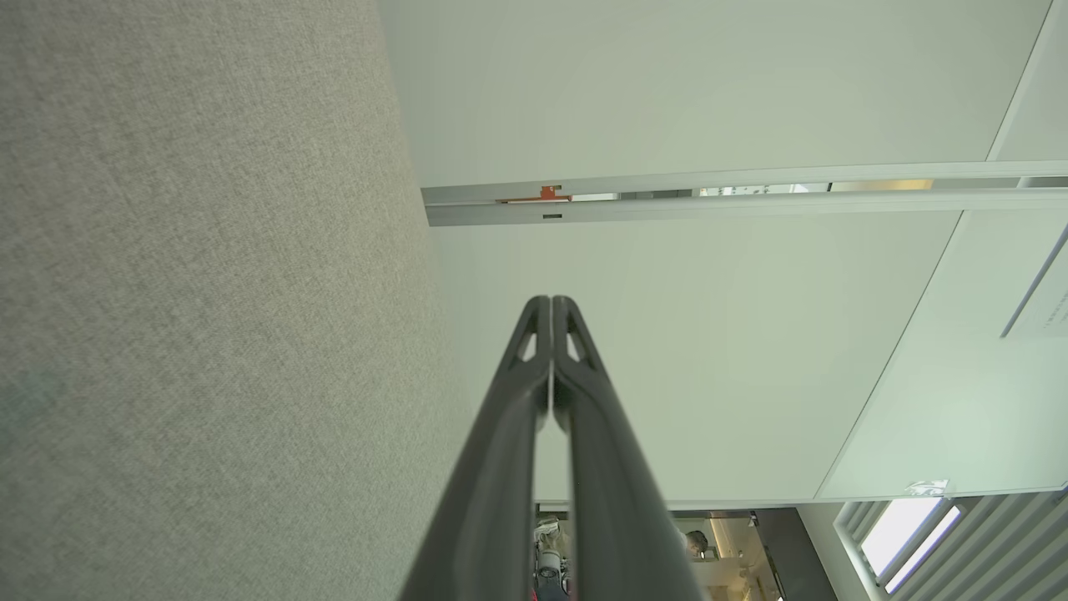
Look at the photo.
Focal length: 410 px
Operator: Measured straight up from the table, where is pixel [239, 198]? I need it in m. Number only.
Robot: 0.000
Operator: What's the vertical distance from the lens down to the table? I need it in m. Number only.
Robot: 0.153
